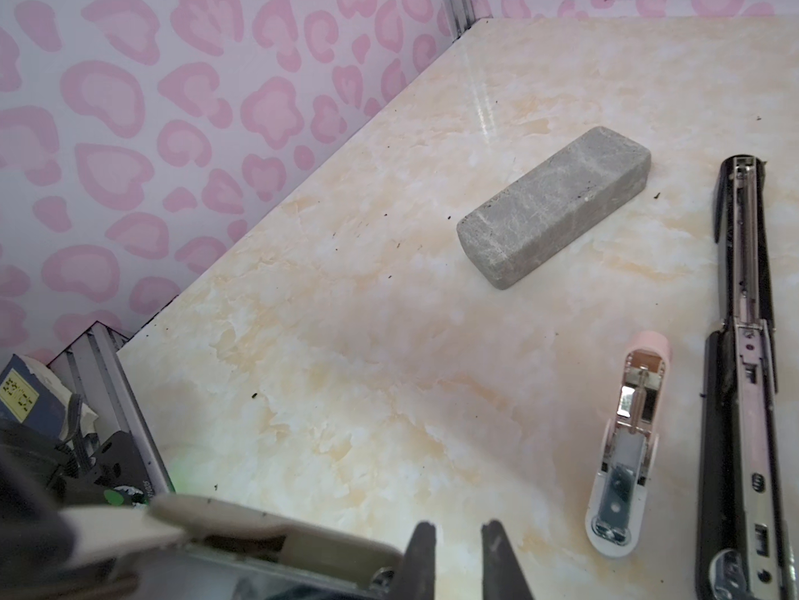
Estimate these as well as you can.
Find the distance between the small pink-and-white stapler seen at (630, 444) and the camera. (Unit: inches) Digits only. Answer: 8.4
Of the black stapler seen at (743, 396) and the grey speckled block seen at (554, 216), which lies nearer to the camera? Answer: black stapler
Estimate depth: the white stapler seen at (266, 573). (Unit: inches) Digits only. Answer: 3.0
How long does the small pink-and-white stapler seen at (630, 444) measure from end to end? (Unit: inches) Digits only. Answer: 4.4
